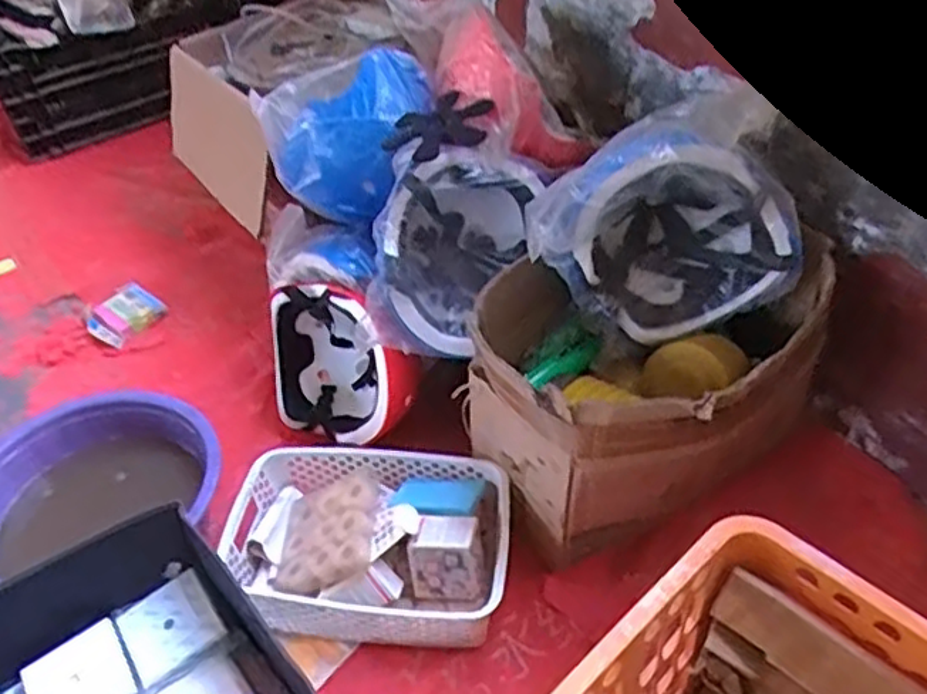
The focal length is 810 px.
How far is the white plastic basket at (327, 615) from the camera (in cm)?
87.8
